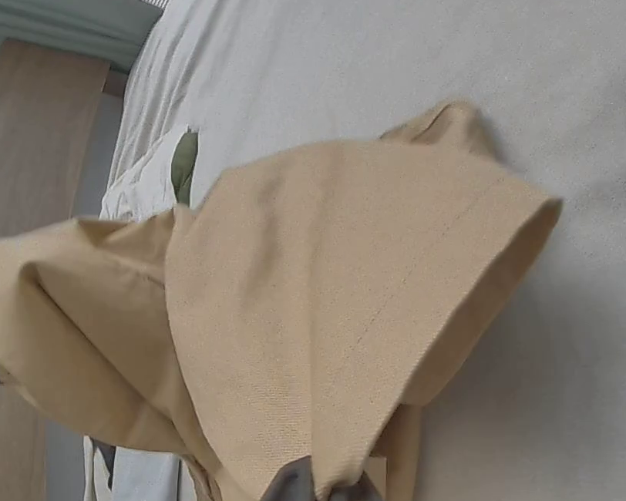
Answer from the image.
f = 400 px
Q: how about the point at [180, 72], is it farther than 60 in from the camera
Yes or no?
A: no
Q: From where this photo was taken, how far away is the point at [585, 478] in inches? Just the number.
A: 4.5
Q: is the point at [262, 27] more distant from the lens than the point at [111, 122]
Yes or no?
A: no
